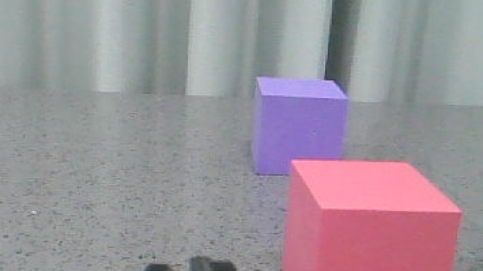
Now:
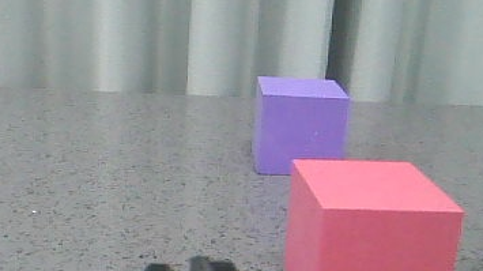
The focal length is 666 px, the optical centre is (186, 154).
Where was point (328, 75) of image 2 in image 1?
[327, 76]
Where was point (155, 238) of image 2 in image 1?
[154, 239]
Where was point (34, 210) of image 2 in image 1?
[34, 210]
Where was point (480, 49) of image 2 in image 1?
[479, 50]
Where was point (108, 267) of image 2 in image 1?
[107, 268]
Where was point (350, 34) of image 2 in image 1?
[349, 35]
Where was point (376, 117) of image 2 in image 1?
[375, 118]
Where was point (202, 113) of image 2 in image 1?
[201, 114]
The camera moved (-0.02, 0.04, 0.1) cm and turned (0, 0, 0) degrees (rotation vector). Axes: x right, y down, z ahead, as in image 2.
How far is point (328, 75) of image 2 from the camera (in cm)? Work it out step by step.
Same point in image 1: (327, 76)
Lens distortion: small
Corrected for the turn = (327, 76) rotated by (0, 0, 0) degrees = (327, 76)
Disparity in x = 327 - 328 = -1 px, too small to triangulate
Depth ≈ 74.4 cm
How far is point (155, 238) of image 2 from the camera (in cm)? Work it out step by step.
Same point in image 1: (154, 239)
Lens distortion: small
Corrected for the turn = (154, 239) rotated by (0, 0, 0) degrees = (154, 239)
Disparity in x = 154 - 155 = -1 px, too small to triangulate
Depth ≈ 37.9 cm
